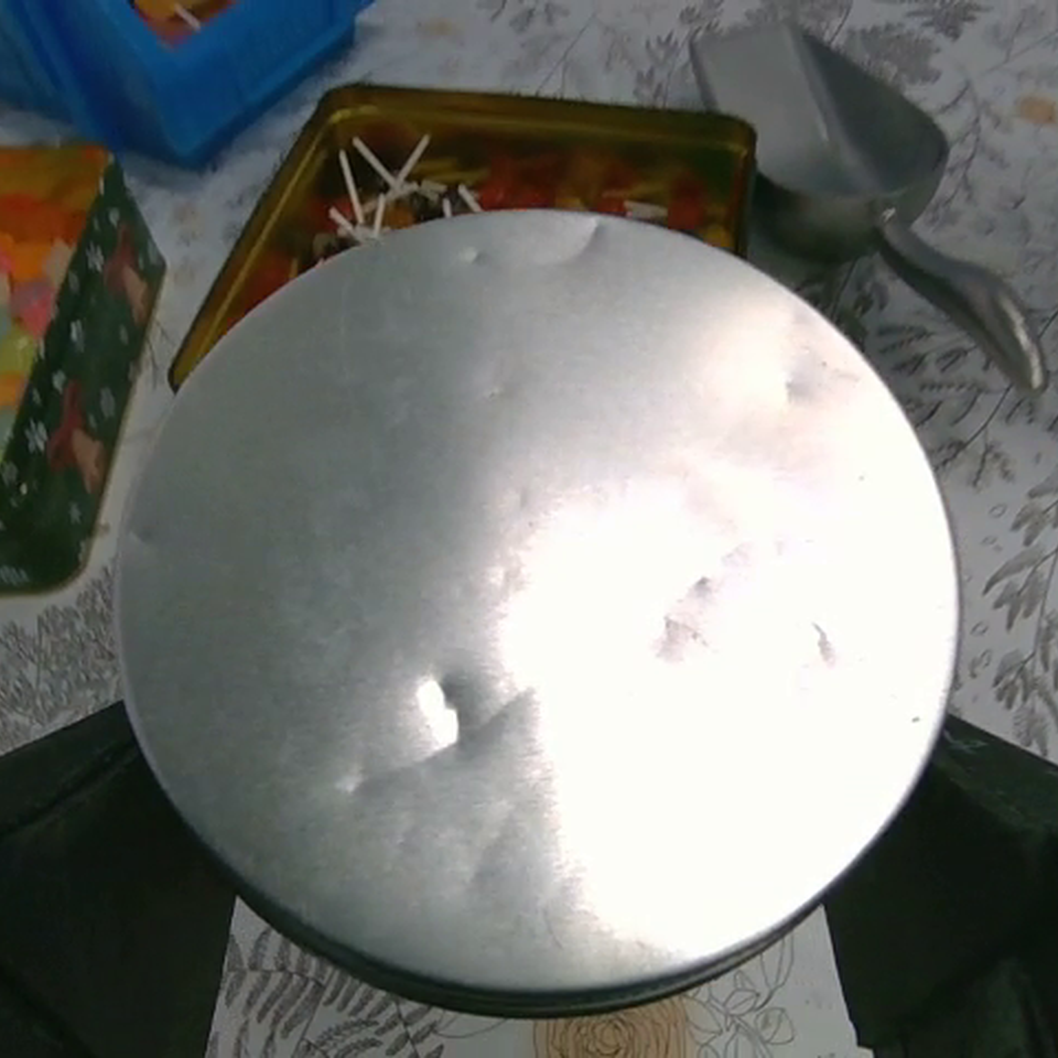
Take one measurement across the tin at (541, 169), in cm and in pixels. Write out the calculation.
Actual span ≈ 19.2 cm
Edge pixels: (237, 242), (743, 121)
Apparent span = sqrt((743 - 237)^2 + (242 - 121)^2) = 520 px
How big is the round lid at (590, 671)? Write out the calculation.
Actual span ≈ 8.0 cm
Edge pixels: (283, 290), (792, 922)
Apparent span = sqrt((792 - 283)^2 + (922 - 290)^2) = 811 px
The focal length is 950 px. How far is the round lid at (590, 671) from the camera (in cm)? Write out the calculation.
Distance from the camera = focal length * actual span / apparent span = 950 * 8.0 / 811 = 9.4 cm
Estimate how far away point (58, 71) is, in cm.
40.5
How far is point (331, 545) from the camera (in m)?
0.091
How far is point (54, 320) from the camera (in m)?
0.308
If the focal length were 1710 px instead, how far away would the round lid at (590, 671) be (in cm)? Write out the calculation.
Distance from the camera = focal length * actual span / apparent span = 1710 * 8.0 / 811 = 16.9 cm
